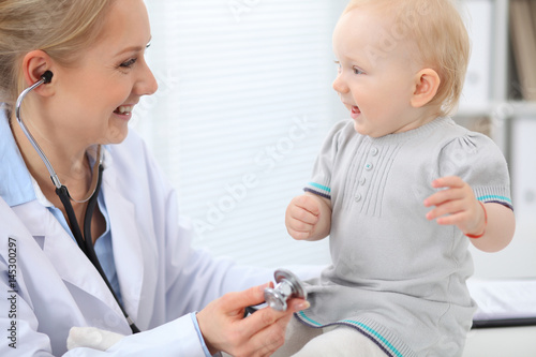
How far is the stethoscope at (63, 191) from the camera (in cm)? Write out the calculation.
Endpoints: (21, 91), (139, 332)
True span ~ 36.7 cm
Apparent span = sqrt((139 - 21)**2 + (332 - 91)**2) = 268 px
Focal length ~ 1130 px
Depth = focal length * true span / apparent span = 1130 * 36.7 / 268 = 154.7 cm
